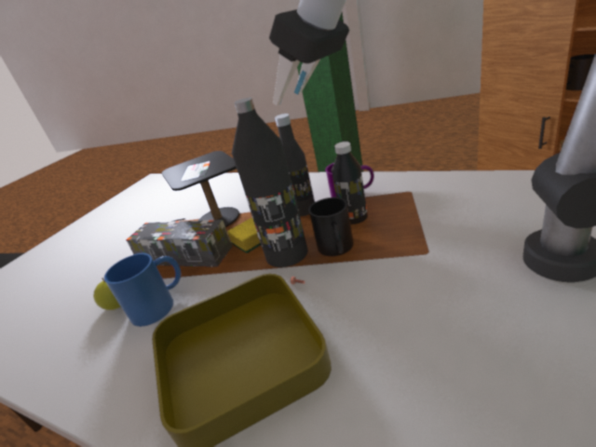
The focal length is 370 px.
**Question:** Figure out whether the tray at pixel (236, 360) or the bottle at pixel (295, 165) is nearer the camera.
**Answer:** In the depth comparison of the bottle at pixel (295, 165) and the tray at pixel (236, 360), the closer one is the tray.

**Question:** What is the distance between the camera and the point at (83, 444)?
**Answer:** The distance between the camera and the point at (83, 444) comes out to 49.7 cm.

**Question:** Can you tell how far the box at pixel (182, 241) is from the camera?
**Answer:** The camera depth at the box at pixel (182, 241) is 75.2 cm.

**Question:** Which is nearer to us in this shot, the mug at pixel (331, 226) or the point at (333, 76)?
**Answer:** Of the mug at pixel (331, 226) and the point at (333, 76), the one in front from the camera's view is the mug at pixel (331, 226).

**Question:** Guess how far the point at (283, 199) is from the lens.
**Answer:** The point at (283, 199) appears at a camera distance of 64.8 cm.

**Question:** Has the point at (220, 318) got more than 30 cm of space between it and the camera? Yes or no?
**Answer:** yes

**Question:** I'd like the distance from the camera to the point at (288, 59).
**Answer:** The point at (288, 59) lies at roughly 41.1 cm from the camera.

